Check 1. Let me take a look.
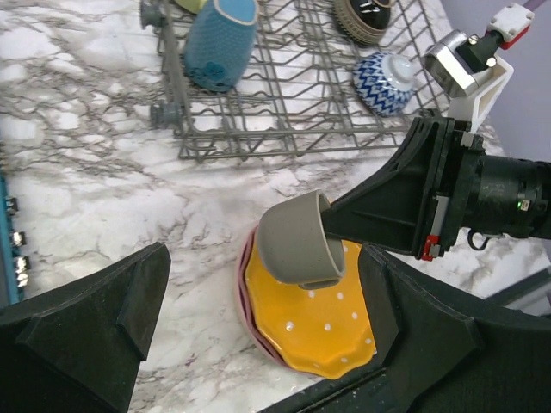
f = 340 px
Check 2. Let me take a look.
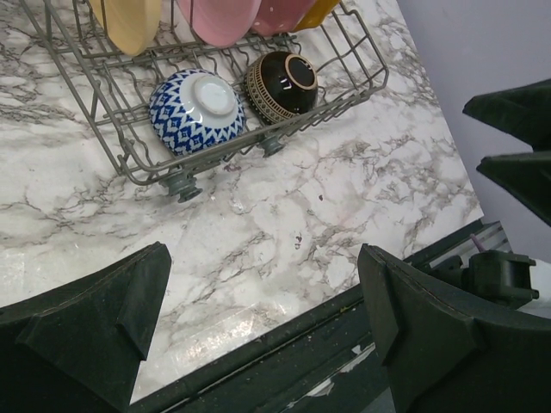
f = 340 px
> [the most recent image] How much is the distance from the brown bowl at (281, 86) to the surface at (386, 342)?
around 386 millimeters
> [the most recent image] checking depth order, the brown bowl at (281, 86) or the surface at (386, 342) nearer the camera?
the surface at (386, 342)
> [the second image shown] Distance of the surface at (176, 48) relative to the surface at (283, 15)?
around 157 millimeters
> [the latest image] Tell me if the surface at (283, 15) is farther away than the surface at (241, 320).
yes
